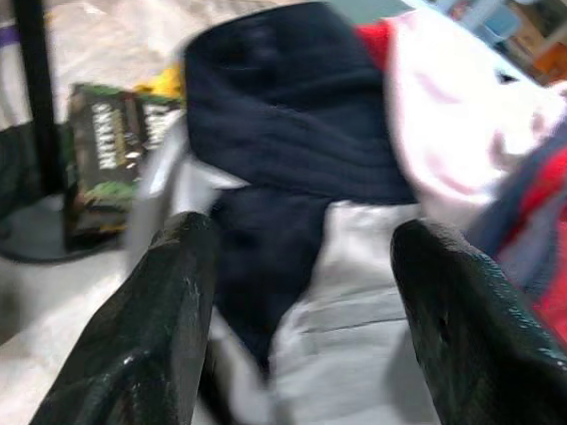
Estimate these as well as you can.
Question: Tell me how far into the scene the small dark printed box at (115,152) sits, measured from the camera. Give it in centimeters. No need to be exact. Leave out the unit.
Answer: 68

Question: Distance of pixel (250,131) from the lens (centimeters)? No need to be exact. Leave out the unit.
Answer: 18

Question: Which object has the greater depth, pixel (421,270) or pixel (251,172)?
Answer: pixel (251,172)

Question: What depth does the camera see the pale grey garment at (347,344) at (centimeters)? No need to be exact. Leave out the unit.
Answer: 16

